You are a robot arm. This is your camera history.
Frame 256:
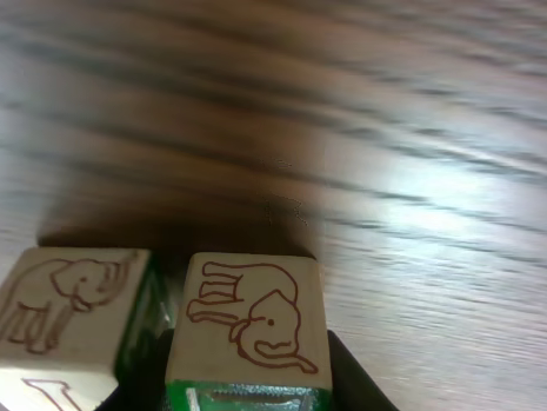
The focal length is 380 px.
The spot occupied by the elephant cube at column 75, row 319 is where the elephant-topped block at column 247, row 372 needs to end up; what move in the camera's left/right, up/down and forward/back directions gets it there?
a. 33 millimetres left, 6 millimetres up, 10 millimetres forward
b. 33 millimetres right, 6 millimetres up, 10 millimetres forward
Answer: a. 33 millimetres left, 6 millimetres up, 10 millimetres forward
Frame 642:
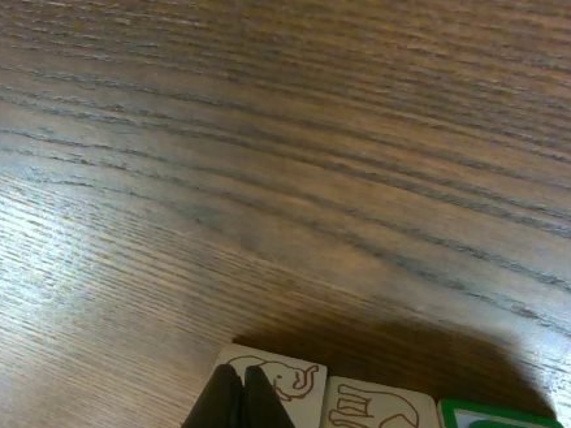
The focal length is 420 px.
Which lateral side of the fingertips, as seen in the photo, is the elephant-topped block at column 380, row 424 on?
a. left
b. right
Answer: b. right
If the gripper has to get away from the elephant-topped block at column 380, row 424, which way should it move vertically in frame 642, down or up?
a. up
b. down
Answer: a. up
